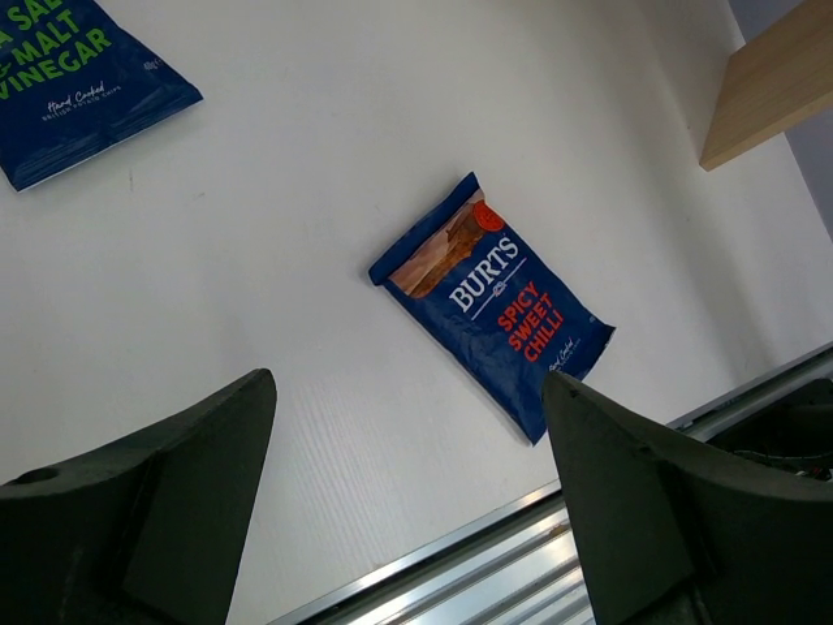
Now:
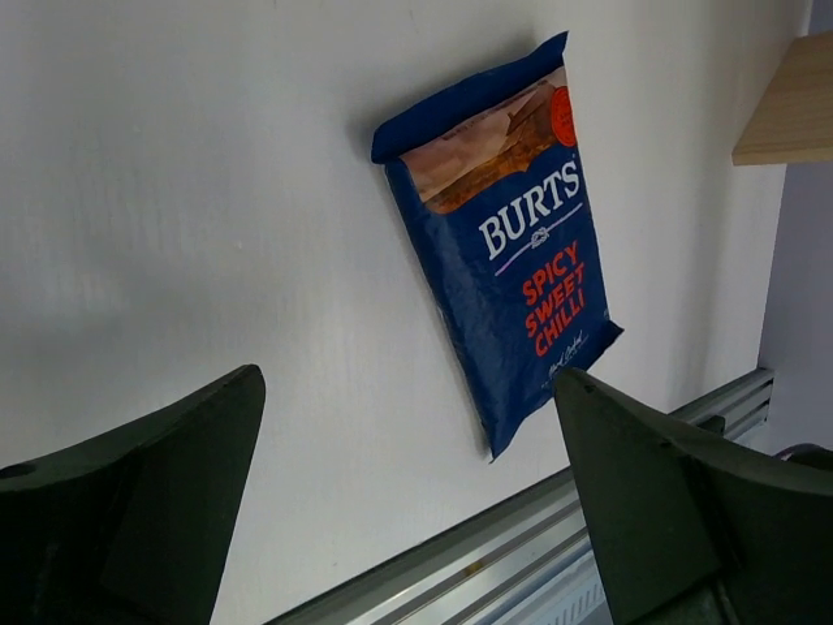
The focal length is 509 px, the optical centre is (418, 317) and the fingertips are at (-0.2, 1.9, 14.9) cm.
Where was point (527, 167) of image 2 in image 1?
[470, 253]
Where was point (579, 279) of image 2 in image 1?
[548, 304]
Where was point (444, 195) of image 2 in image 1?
[419, 288]
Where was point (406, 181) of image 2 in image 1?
[396, 288]
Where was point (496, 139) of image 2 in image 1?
[442, 247]
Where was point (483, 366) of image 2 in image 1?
[489, 377]
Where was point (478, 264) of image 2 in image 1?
[457, 317]
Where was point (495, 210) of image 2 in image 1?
[457, 284]
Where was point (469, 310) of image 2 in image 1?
[462, 345]
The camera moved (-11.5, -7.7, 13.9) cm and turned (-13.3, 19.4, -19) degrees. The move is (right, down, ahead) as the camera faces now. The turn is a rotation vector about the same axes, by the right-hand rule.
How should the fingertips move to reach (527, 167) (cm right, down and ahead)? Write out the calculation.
Same point in image 1: (470, 253)
Lens distortion: small
With the camera's turn undone = (470, 253) rotated by (13.3, -19.4, 19) degrees = (336, 119)
Shift in x = 336 - 527 = -191 px
Pixels from centre = 336 - 418 = -82 px
Depth = (focal length * move right - pixels from centre * move ahead) / shift = (509 * (-11.5) - (-82) * 13.9) / (-191) = (-5853.5 - (-1139.8)) / (-191) = -4713.7 / (-191) = 24.7 cm
Right of the camera = (x - centre x) * depth / focal length = (527 - 418) * 24.7 / 509 = 5.3 cm
Down from the camera = (y - centre y) * depth / focal length = (167 - 317) * 24.7 / 509 = -7.3 cm
From the fingertips = (right, down, depth) - fingertips = (5.3, -7.3, 24.7) - (-0.2, 1.9, 14.9) = (5.5, -9.2, 9.8) cm
Would the fingertips close on that exact spot? no
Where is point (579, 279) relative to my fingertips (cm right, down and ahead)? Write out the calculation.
Same point in image 1: (548, 304)
Lens distortion: small
With the camera's turn undone = (548, 304) rotated by (13.3, -19.4, 19) degrees = (393, 201)
Shift in x = 393 - 579 = -186 px
Pixels from centre = 393 - 418 = -25 px
Depth = (focal length * move right - pixels from centre * move ahead) / shift = (509 * (-11.5) - (-25) * 13.9) / (-186) = (-5853.5 - (-347.5)) / (-186) = -5506 / (-186) = 29.6 cm
Right of the camera = (x - centre x) * depth / focal length = (579 - 418) * 29.6 / 509 = 9.4 cm
Down from the camera = (y - centre y) * depth / focal length = (279 - 317) * 29.6 / 509 = -2.2 cm
From the fingertips = (right, down, depth) - fingertips = (9.4, -2.2, 29.6) - (-0.2, 1.9, 14.9) = (9.6, -4.1, 14.7) cm
Would the fingertips close on that exact spot? no
